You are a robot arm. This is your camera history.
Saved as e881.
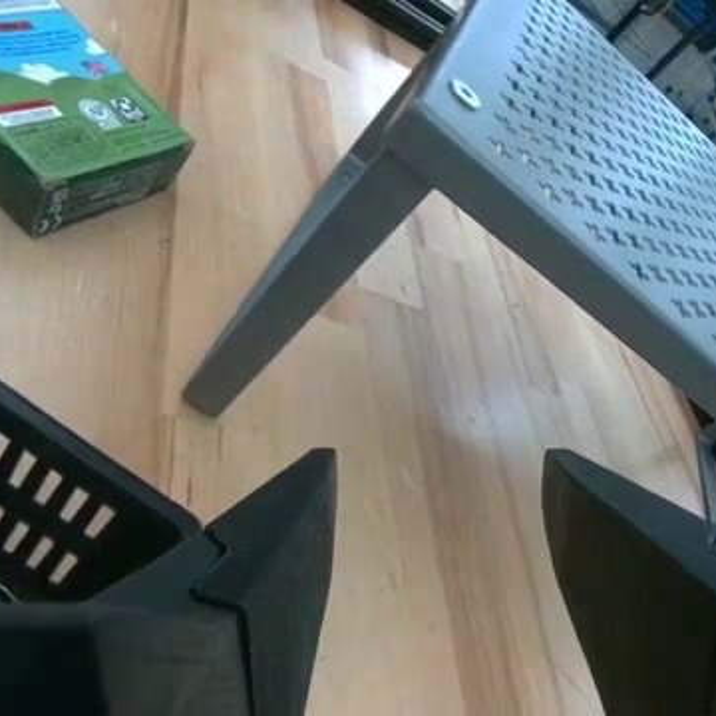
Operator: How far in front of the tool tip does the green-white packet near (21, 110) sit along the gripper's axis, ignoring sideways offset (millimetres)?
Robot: 138 mm
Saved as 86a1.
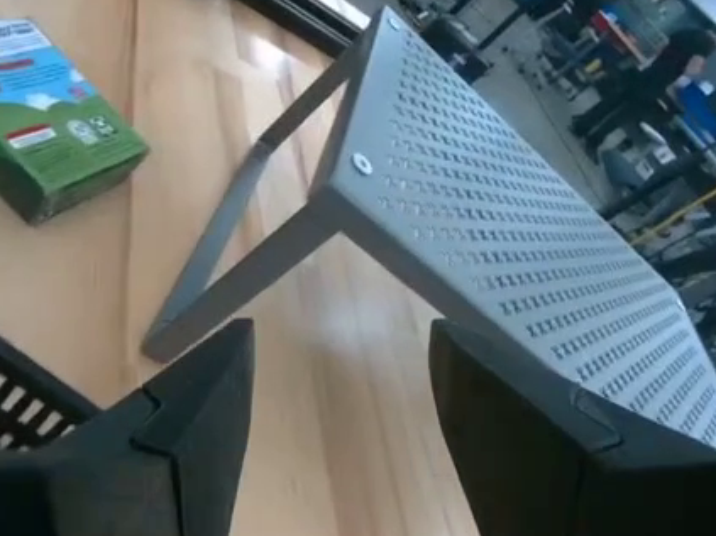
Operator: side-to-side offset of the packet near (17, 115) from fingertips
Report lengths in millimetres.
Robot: left: 141 mm
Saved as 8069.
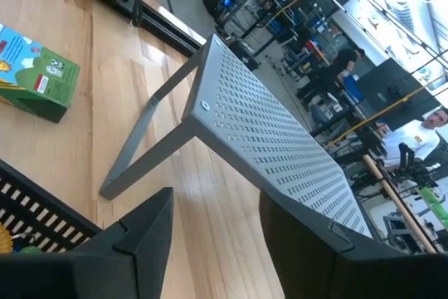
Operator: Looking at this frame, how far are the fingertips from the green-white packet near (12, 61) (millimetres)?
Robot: 245 mm
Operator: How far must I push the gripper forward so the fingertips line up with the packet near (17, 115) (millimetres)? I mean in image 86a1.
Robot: 160 mm
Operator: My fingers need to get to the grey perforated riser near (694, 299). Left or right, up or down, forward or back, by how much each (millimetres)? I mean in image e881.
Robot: right: 75 mm / up: 9 mm / forward: 80 mm
